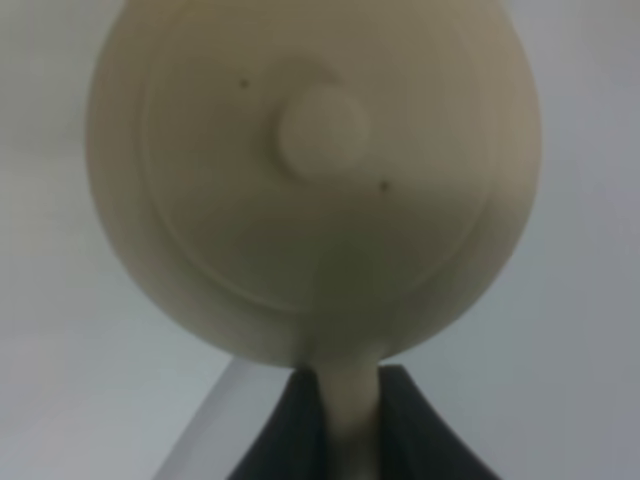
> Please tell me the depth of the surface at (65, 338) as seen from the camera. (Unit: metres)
0.285 m
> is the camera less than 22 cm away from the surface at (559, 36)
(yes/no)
No
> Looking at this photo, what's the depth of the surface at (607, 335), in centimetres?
33.4 cm
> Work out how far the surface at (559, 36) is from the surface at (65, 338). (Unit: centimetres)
27.9 cm
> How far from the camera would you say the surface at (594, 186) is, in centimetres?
30.5 cm
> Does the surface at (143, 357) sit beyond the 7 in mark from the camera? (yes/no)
Yes
